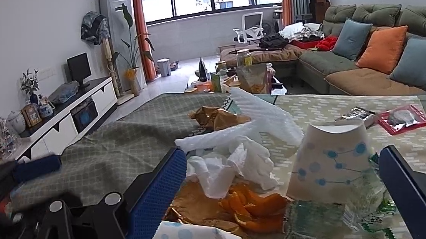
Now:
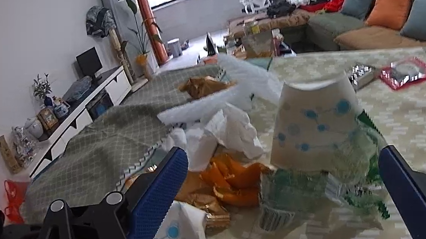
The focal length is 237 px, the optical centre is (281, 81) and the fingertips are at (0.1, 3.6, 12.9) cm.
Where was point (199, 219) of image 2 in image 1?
out of view
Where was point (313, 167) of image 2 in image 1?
[329, 199]
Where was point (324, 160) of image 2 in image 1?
[338, 193]
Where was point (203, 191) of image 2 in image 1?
[222, 217]
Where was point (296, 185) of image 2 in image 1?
[316, 214]
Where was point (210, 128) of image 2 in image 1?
[234, 160]
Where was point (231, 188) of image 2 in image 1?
[250, 216]
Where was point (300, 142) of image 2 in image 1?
[319, 177]
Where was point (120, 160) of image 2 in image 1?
[126, 178]
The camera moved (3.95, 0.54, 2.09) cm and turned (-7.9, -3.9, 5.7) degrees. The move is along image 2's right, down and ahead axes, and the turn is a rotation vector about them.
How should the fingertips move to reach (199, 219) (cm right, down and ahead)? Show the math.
Same point in image 1: out of view, so can't triangulate
Depth ~ 11.6 cm
Right of the camera ~ -4.8 cm
Down from the camera ~ 8.1 cm
Offset = (right, down, depth) - fingertips = (-4.8, 8.1, 11.6) - (0.1, 3.6, 12.9) = (-4.9, 4.5, -1.3) cm
If I closed now, would that point be between the fingertips? no
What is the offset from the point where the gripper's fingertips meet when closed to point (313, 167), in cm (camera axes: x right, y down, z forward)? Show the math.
Same point in image 1: (329, 199)
Lens distortion: too large to triangulate
Depth ~ 18.5 cm
Right of the camera ~ 2.7 cm
Down from the camera ~ 7.0 cm
Offset = (right, down, depth) - fingertips = (2.7, 7.0, 18.5) - (0.1, 3.6, 12.9) = (2.6, 3.4, 5.6) cm
If I closed now, would that point be between the fingertips? no
